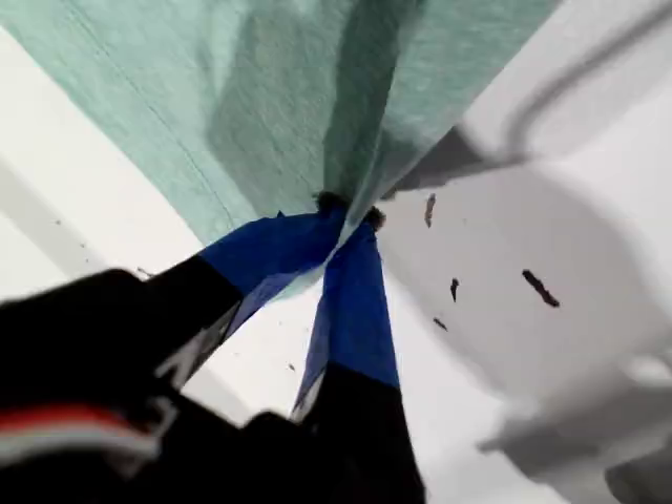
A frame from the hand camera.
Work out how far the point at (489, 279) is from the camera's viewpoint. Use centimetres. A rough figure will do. 16
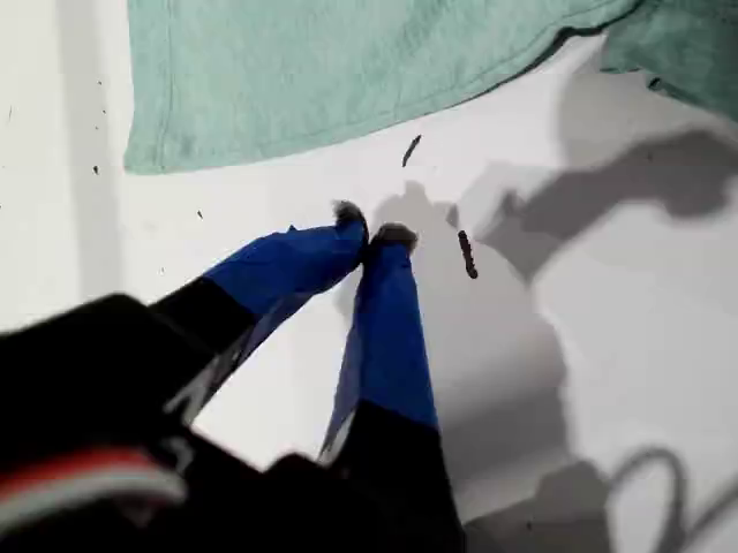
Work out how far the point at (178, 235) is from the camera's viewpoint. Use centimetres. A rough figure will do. 25
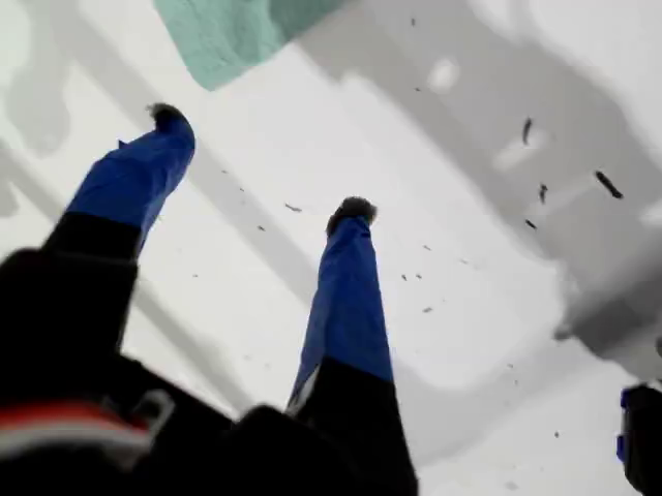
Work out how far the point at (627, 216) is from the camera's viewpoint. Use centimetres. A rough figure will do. 21
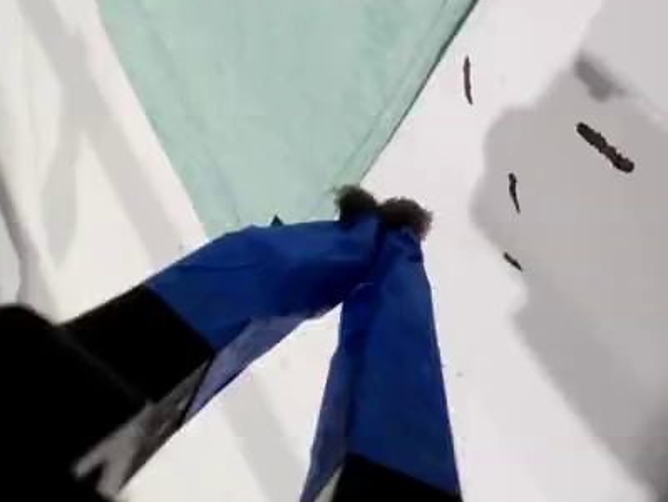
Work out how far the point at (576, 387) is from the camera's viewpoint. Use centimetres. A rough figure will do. 19
